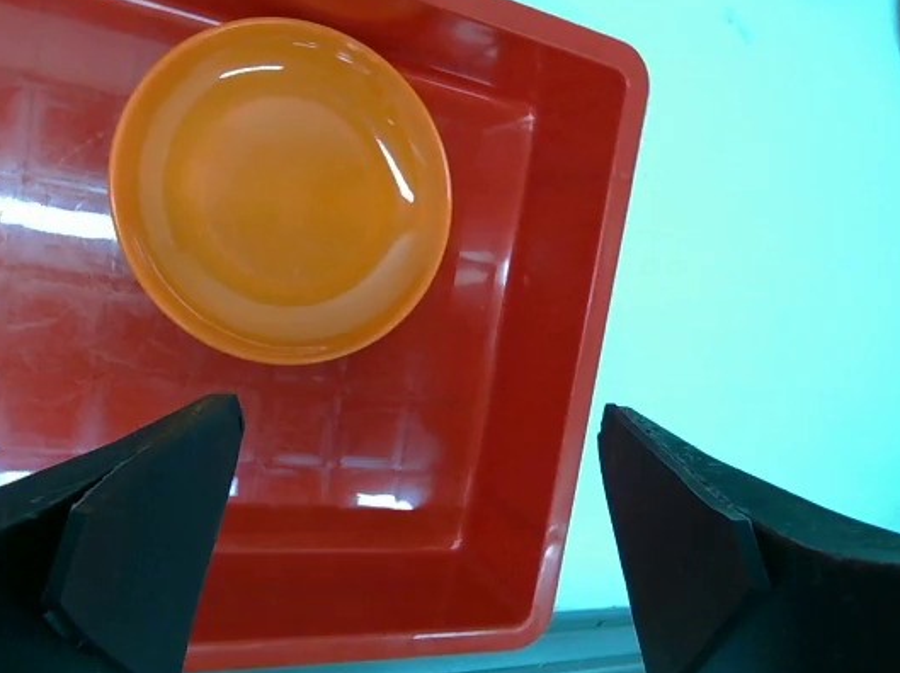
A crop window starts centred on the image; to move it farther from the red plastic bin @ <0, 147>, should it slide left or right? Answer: Right.
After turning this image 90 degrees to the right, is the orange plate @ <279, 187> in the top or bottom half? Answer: Top.
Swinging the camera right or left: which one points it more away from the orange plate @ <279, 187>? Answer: Right.
